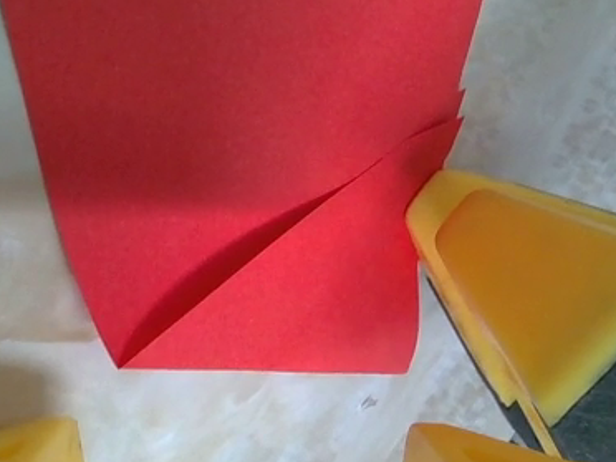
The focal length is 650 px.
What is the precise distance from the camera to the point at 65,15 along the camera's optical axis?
6.3 centimetres

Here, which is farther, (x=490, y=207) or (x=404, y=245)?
(x=404, y=245)

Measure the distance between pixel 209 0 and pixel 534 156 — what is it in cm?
16.8

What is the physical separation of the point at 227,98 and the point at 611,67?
0.199 metres

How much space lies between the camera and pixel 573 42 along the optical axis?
0.195 metres

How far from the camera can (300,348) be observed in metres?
0.146

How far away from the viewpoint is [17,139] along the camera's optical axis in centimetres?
6.7

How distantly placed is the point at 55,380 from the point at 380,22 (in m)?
0.075

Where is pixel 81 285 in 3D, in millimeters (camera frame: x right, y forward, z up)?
(-30, 84, -7)

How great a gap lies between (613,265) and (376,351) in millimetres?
90

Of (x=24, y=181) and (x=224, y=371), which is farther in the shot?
(x=224, y=371)

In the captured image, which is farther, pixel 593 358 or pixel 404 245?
pixel 404 245

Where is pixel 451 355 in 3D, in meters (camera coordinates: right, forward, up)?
(0.057, 0.270, -0.050)

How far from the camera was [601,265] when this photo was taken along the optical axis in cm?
10.5

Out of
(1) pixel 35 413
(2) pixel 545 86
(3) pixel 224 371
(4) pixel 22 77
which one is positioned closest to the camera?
(4) pixel 22 77

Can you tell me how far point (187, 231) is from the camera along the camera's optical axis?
3.73 inches

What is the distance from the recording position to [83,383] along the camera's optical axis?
3.75 inches

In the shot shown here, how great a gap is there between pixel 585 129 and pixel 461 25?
5.81 inches

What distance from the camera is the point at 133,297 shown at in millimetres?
93

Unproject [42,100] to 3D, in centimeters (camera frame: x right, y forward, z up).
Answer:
(-2.8, 6.6, 1.4)

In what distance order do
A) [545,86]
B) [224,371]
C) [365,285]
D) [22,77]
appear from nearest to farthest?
[22,77]
[224,371]
[365,285]
[545,86]

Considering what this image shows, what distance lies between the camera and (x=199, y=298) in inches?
4.16
